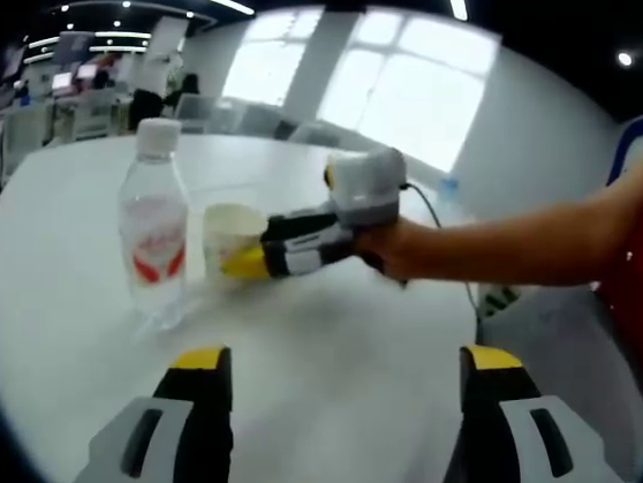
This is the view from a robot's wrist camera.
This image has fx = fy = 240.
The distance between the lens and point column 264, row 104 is 10.8 feet.
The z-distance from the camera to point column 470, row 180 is 6.7 feet.
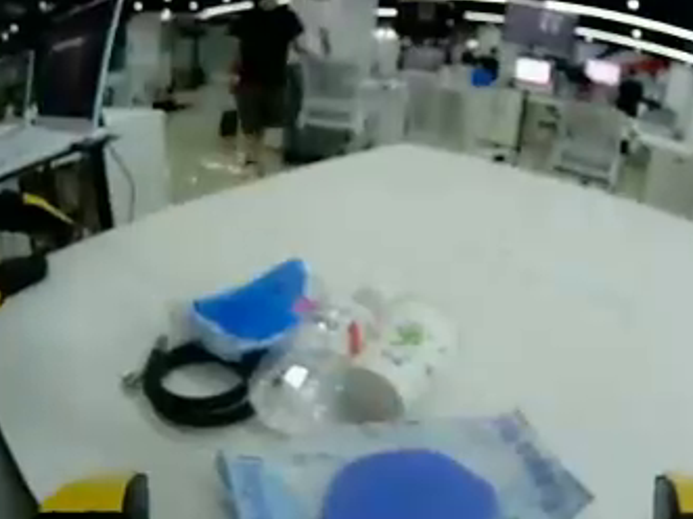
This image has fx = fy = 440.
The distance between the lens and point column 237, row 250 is 1.9 feet.
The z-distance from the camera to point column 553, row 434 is 1.0 feet.
